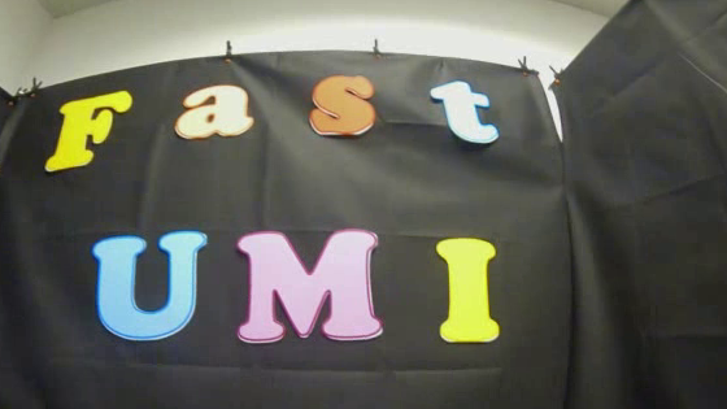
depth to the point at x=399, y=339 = 96.2 centimeters
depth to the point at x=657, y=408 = 66.0 centimeters
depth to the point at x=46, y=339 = 86.4 centimeters
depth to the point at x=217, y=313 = 95.8 centimeters
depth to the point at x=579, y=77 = 134.0 centimeters
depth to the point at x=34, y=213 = 109.5 centimeters
